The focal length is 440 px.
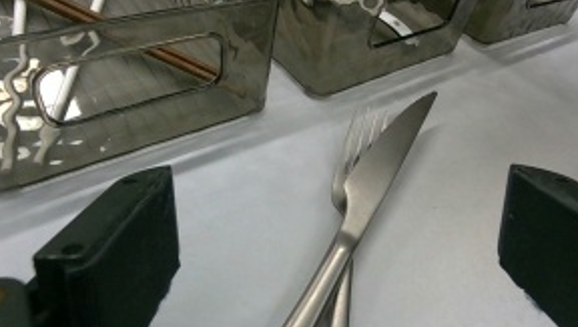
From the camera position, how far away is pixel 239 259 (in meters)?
0.20

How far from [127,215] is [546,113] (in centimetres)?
32.3

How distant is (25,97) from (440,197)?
0.670 feet

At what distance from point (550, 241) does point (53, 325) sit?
0.09 metres

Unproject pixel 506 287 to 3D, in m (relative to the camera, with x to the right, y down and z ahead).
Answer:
(0.104, 0.059, 0.204)

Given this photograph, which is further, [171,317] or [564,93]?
[564,93]

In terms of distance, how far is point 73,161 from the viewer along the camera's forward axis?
8.31 inches

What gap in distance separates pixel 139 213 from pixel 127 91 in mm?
201

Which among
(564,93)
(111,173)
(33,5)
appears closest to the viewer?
(111,173)

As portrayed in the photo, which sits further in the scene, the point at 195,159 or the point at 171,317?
the point at 195,159

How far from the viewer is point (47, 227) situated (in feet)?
0.64

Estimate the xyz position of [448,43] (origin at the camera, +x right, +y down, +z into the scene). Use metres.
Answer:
(0.124, -0.093, 0.331)

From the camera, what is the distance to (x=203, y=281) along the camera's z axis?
187 mm

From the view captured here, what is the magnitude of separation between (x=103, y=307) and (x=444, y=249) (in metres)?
0.18

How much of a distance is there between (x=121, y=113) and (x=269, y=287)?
0.349 ft

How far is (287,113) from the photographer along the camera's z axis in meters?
0.27

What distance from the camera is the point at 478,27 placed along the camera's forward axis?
13.99 inches

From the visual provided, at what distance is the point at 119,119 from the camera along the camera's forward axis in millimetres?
210

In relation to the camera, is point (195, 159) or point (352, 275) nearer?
point (352, 275)

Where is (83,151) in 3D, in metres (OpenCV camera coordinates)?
(-0.098, -0.006, 0.211)

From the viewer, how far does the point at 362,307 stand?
0.616 feet

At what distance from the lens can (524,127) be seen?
29.4 centimetres

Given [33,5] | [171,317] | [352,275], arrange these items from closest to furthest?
[171,317] → [352,275] → [33,5]
